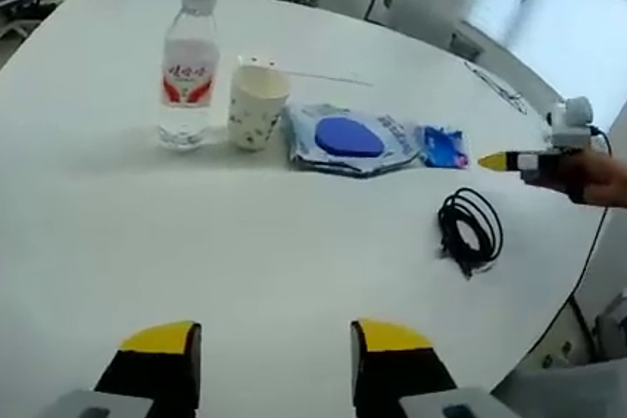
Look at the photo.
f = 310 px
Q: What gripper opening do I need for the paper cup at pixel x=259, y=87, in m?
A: 0.053 meters
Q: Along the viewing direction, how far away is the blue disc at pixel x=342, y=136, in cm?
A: 41.5 centimeters
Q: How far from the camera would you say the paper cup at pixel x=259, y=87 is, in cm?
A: 31.1 centimeters
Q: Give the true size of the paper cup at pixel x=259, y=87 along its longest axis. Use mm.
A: 98 millimeters
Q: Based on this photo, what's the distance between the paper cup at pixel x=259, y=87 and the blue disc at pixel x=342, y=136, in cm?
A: 15.3 centimeters
